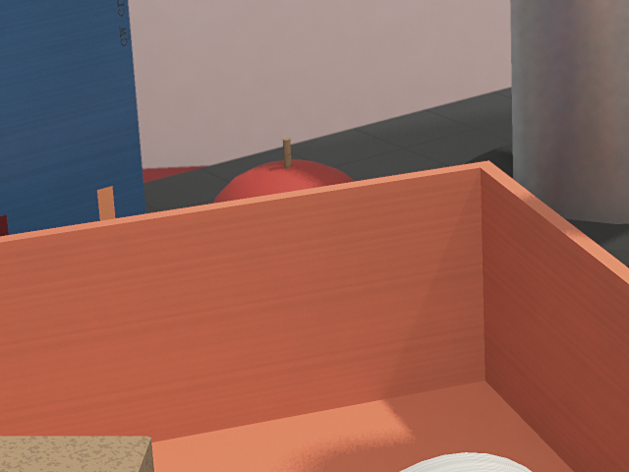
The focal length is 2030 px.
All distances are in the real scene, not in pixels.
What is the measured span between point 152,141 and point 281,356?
2925 millimetres

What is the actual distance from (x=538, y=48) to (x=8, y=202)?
0.189 metres

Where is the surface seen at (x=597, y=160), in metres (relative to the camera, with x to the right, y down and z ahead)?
(0.094, -0.025, 0.678)

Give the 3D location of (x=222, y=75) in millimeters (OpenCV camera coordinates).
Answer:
(-158, -276, 3485)

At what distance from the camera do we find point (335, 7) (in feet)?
11.288

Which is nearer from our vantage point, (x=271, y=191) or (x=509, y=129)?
(x=271, y=191)

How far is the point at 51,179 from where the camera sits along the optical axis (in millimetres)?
613

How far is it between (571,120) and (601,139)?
0.039 feet

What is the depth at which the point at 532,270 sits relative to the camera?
59.5 cm

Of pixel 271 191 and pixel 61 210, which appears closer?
pixel 61 210

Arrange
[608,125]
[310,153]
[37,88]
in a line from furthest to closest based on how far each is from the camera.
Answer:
[310,153] → [608,125] → [37,88]

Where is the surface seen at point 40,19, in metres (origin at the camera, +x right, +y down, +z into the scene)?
(-0.080, -0.064, 0.596)

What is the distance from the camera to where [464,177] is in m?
0.622

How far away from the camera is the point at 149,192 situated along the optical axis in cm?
84.2

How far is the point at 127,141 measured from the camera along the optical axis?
0.625m

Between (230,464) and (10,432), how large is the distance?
6.6cm

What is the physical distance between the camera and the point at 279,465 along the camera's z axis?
0.601 m

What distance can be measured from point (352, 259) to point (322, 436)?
2.15 inches

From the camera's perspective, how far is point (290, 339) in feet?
2.041

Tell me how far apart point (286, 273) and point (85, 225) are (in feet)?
0.210

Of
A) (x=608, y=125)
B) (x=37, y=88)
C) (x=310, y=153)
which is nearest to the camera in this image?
(x=37, y=88)

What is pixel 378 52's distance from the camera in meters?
3.468
